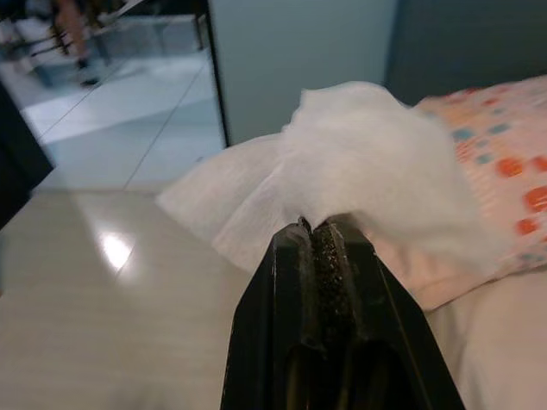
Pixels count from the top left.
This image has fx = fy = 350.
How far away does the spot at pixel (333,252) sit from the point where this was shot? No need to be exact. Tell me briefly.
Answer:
The spot at pixel (333,252) lies at roughly 8 centimetres from the camera.
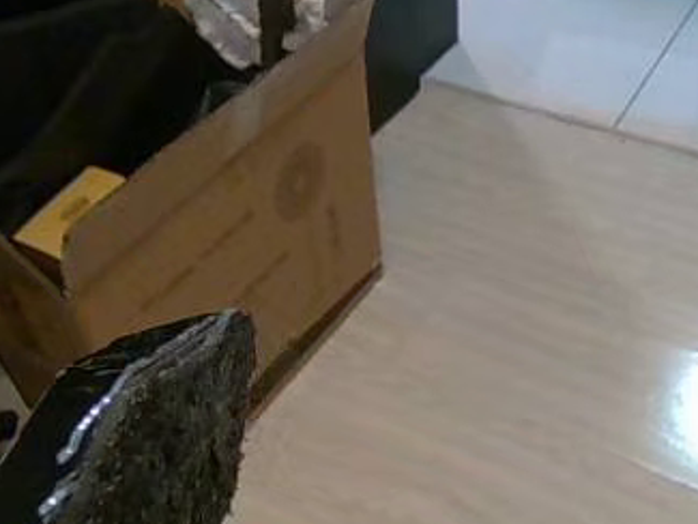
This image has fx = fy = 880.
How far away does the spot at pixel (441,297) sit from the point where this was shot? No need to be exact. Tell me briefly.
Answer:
The spot at pixel (441,297) lies at roughly 111 centimetres from the camera.
